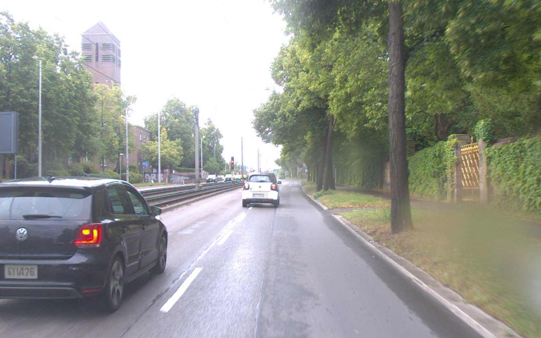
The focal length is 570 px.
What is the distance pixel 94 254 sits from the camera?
5.50 meters

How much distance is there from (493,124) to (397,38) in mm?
8992

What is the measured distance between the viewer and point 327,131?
39.5m

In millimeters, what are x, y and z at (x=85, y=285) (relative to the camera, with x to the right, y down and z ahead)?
(-1746, 1045, 5409)

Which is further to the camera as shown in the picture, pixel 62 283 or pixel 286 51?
pixel 286 51

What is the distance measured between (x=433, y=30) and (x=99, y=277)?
9.14m

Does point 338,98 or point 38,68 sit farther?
point 38,68

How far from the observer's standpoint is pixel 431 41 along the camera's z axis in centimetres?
1161

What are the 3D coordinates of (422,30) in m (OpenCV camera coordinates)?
(3.25, -2.83, 12.03)

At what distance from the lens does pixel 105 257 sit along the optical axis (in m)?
5.56

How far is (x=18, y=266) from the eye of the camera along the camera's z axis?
5032 millimetres

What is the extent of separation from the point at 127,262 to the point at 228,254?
4.26 m

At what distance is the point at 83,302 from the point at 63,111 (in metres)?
55.8

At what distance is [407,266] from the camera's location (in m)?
8.85

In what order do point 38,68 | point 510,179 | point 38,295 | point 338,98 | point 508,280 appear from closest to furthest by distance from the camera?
point 38,295 < point 508,280 < point 510,179 < point 338,98 < point 38,68

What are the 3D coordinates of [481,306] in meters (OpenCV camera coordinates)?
(2.31, 1.44, 6.14)

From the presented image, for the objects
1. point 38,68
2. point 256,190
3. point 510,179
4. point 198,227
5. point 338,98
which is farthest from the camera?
point 38,68

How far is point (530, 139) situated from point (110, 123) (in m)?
67.5

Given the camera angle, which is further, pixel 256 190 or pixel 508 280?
pixel 256 190

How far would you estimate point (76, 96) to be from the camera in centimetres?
5938

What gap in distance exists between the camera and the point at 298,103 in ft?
132

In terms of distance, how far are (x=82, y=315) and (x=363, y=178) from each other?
47.2 m

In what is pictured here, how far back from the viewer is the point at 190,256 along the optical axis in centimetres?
1060
